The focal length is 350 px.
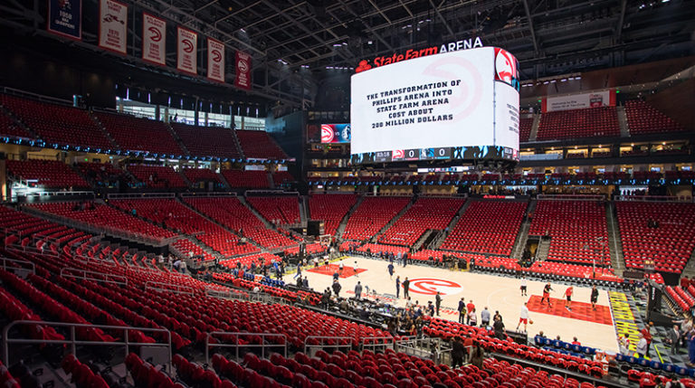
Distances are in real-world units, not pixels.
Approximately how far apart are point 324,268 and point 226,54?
26.5 m

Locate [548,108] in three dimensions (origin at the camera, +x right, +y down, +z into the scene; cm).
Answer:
(2443, -1032, 4228)

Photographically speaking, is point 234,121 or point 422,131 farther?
point 234,121

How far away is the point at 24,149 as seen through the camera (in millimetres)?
30172

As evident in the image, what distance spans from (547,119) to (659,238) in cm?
1948

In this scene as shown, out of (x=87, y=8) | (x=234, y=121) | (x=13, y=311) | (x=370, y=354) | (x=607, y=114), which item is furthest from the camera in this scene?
(x=234, y=121)

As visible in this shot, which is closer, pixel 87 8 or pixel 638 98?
pixel 87 8

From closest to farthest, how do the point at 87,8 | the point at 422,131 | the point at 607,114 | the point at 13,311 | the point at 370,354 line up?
the point at 13,311, the point at 370,354, the point at 422,131, the point at 87,8, the point at 607,114

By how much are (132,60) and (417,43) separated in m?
25.9

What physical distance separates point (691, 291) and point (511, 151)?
12147 mm

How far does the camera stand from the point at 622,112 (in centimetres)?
3747

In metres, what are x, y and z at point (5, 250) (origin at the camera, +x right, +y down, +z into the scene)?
(-11.42, 1.91, 11.65)

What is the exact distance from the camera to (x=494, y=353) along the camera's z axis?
39.3ft

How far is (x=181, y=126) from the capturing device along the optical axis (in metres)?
44.8

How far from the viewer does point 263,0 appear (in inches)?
1077

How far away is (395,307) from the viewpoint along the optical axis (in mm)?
17094

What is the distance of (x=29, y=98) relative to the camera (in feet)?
107

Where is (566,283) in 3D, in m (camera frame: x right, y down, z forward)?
(15.07, 6.15, 23.94)

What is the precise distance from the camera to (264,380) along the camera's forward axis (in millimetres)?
5719

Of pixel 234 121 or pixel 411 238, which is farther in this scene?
pixel 234 121

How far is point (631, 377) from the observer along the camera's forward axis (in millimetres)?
10047

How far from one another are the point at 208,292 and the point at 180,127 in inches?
1387

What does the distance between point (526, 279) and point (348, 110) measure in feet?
102
